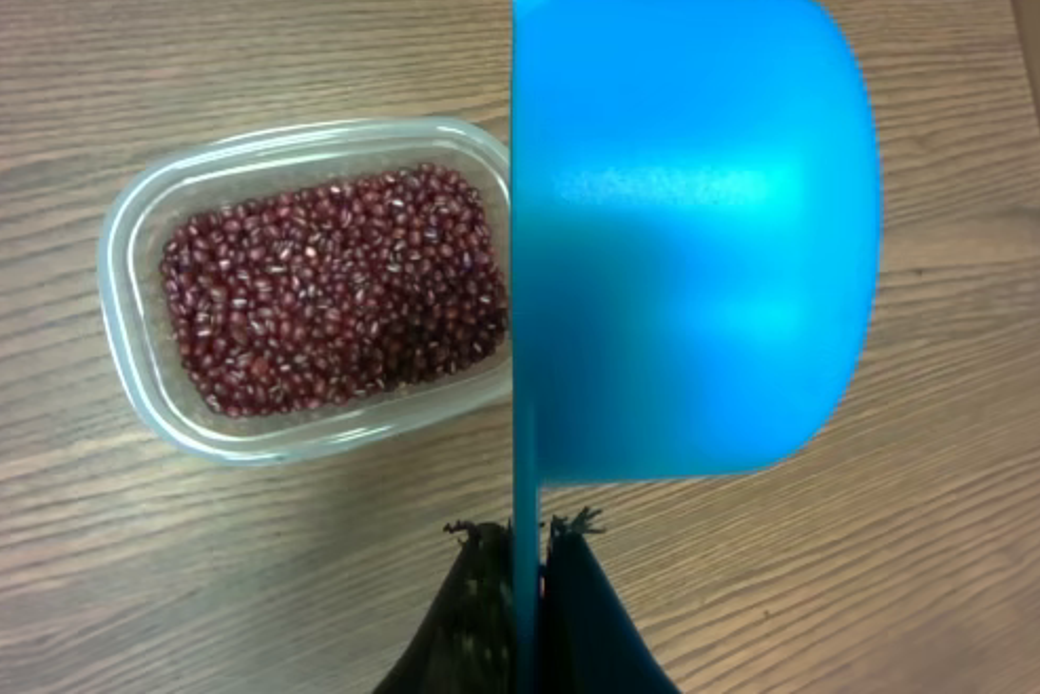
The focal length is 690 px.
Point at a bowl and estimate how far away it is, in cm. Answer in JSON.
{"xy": [281, 159], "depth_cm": 25.2}
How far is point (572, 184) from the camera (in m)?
0.081
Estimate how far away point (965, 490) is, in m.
0.444
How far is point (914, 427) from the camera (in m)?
0.432
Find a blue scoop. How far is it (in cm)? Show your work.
Position in the image: (692, 190)
Edge pixels: (513, 247), (876, 247)
Size in pixels = 876 − 513 = 363 px
Real size ≈ 4.7 cm
Distance from the camera = focal length × real size ÷ size in pixels = 690 × 4.7 ÷ 363 = 8.9 cm
